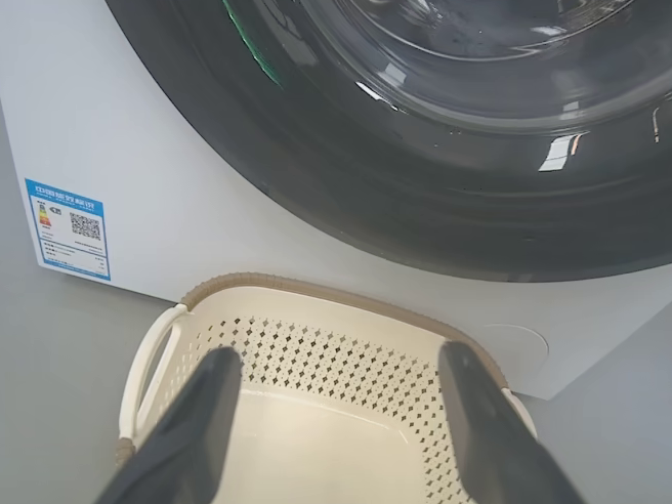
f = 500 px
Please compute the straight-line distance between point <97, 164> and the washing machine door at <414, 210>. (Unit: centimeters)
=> 25.3 centimeters.
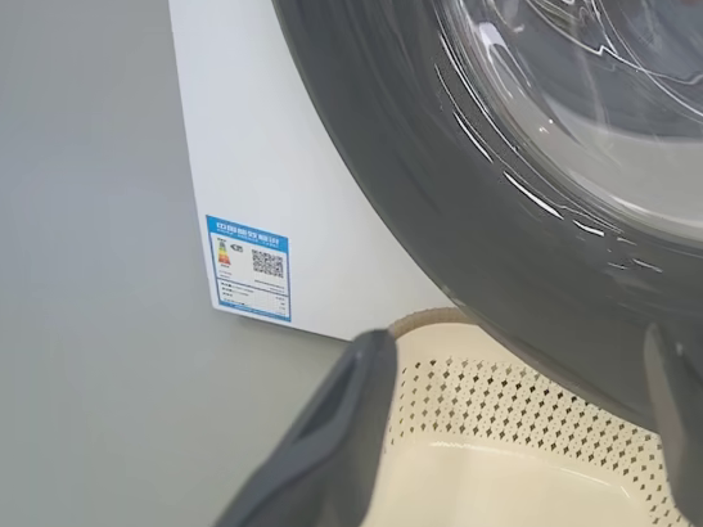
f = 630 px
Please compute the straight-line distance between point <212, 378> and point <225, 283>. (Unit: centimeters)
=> 8.2 centimeters.
